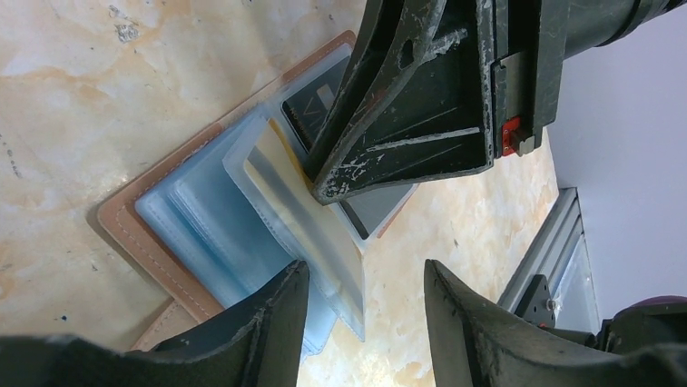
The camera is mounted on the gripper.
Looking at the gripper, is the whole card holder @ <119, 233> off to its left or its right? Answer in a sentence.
The side of the gripper that the whole card holder @ <119, 233> is on is the left.
